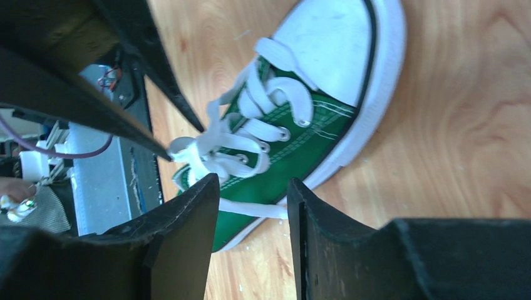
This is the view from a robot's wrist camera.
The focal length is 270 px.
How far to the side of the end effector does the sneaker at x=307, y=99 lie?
3.0 cm right

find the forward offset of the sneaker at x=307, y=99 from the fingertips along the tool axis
Approximately 3.3 cm

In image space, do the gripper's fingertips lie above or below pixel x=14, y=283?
Above

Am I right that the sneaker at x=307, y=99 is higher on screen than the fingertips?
Yes

